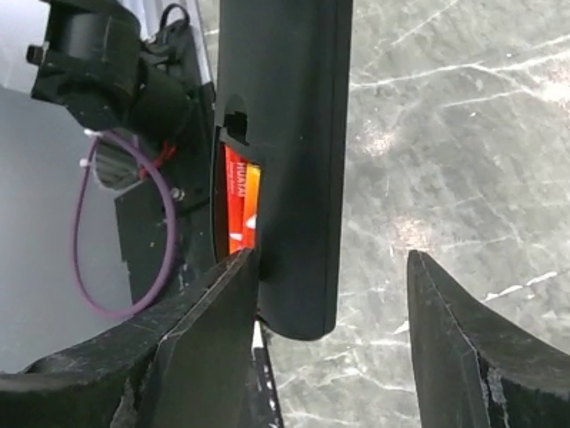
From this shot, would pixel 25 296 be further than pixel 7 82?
Yes

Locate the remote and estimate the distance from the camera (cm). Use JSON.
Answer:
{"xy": [289, 97], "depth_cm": 13.4}

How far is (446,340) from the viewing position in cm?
8.6

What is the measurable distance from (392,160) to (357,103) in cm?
6.0

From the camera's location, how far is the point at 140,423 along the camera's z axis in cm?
7.4

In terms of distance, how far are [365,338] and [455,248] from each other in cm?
8.9

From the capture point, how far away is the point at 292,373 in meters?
0.414

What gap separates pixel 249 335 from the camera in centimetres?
14.0

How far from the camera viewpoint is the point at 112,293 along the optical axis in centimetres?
52.4

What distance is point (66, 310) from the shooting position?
55.2 cm

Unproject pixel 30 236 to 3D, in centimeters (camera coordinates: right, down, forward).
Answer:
(-25.9, 2.2, 60.8)

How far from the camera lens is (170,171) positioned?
1.693 ft

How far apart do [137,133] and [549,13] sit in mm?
346

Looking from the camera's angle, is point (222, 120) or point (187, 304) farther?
point (222, 120)

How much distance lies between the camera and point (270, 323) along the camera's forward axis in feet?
0.541

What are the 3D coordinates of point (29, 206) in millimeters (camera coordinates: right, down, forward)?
(-267, -9, 622)

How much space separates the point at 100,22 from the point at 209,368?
14.75 inches
